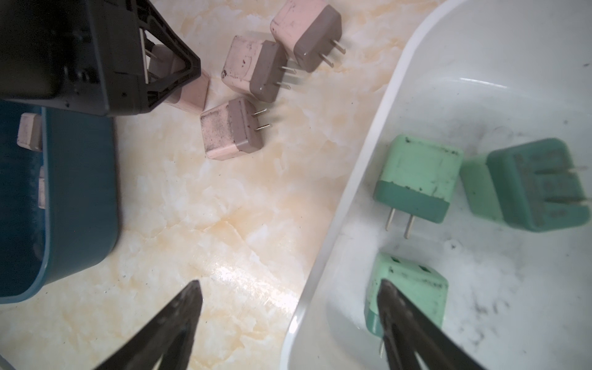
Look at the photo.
Distance from the claw tips to the white plastic tub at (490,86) is estimated at 19.1 centimeters.
Along its own axes, the gripper should go toward the green plug at (521,182) by 11.6 centimeters right and 4.0 centimeters up.
Along where the gripper points, the separation between its tips and the green plug at (521,182) is 3.2 centimeters.
